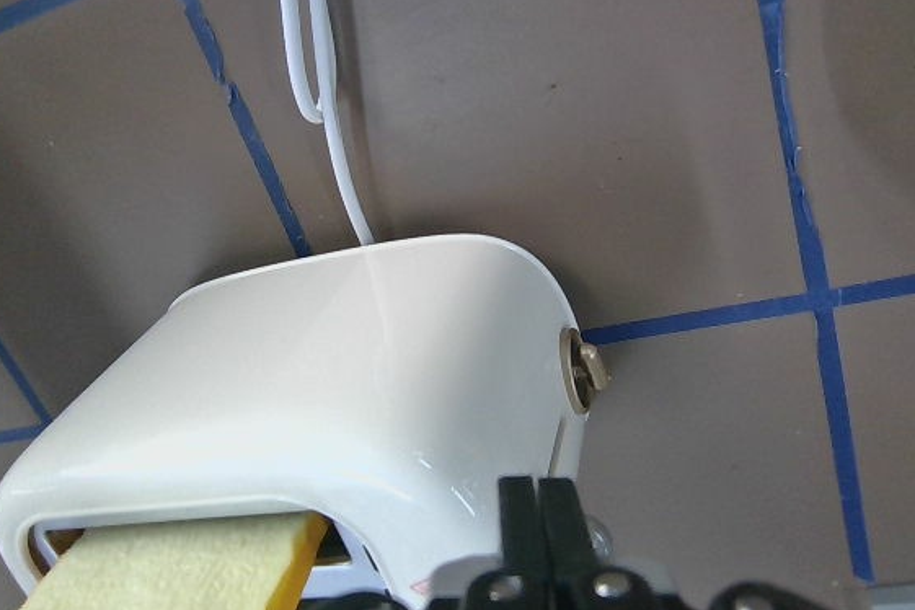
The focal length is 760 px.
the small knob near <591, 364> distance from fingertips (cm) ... 18.7
